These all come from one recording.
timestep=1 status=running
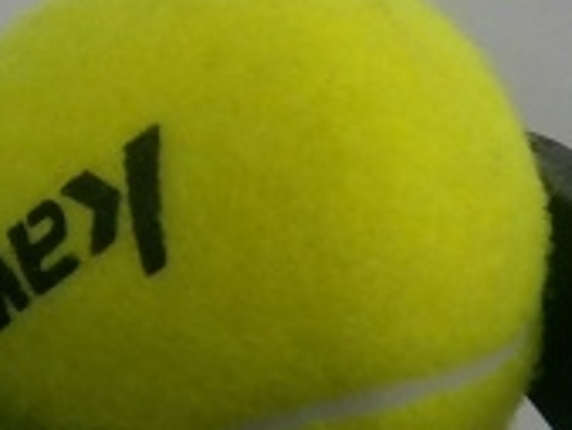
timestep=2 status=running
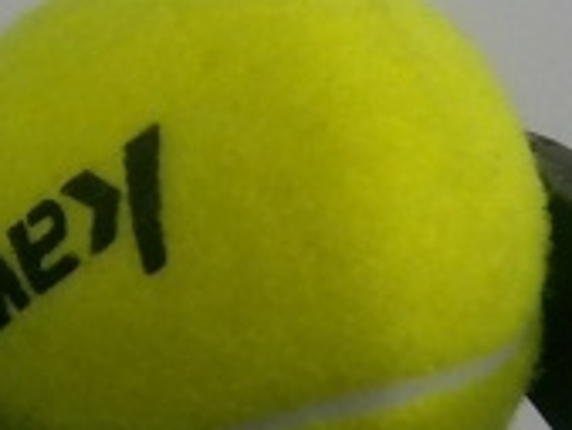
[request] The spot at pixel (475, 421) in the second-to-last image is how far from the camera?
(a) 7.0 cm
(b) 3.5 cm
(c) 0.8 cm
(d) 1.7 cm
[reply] a
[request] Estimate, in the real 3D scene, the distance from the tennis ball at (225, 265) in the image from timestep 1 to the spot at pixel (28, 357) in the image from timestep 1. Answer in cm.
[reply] 2.1 cm.
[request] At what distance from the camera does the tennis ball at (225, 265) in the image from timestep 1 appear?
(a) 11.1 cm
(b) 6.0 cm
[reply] b
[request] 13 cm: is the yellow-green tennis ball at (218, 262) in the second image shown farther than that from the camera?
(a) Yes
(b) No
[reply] b
